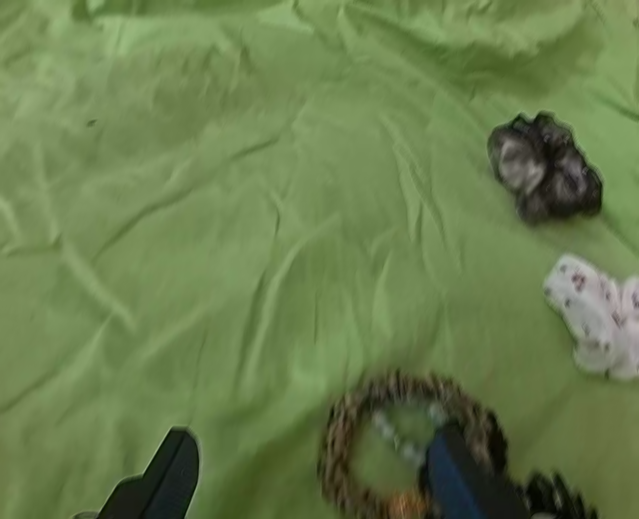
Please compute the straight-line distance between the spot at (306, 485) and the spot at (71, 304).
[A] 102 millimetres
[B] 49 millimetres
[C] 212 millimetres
A
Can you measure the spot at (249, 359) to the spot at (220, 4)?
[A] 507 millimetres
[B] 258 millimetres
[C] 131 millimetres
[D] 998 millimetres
B
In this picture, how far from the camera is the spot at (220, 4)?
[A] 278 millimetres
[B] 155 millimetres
A
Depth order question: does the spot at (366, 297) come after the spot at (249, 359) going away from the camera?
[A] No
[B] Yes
B
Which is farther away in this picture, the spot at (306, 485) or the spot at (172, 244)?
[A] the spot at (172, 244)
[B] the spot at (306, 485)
A
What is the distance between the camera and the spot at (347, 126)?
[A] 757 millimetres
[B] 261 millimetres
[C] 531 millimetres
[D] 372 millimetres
B
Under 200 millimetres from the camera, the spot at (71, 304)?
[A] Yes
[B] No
A
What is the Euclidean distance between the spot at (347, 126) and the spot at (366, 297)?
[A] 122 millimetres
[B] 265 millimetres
A
